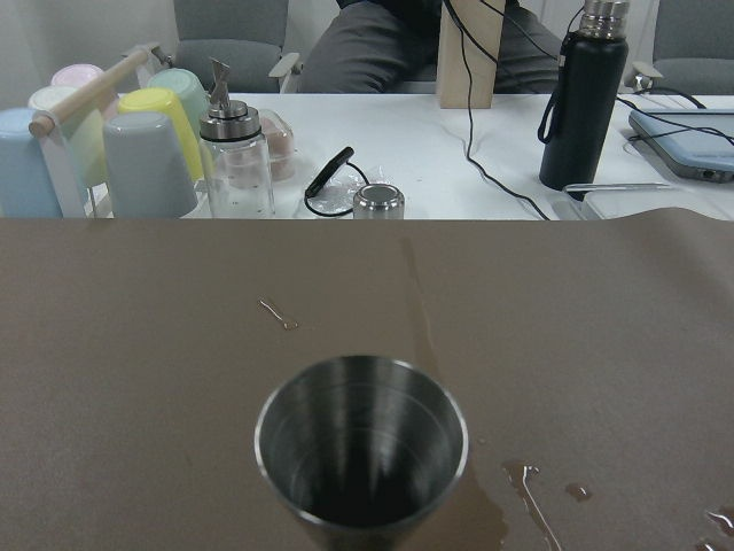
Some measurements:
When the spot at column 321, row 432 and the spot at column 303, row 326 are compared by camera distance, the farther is the spot at column 303, row 326.
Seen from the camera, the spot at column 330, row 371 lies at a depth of 19.1 cm.
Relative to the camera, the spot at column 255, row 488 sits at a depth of 23.5 cm.
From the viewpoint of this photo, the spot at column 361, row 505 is 20.1 cm away.
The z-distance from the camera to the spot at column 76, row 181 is 45.2 cm.
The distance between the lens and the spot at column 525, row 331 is 32.1 cm.
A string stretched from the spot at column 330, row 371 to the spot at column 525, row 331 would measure 16.9 cm.
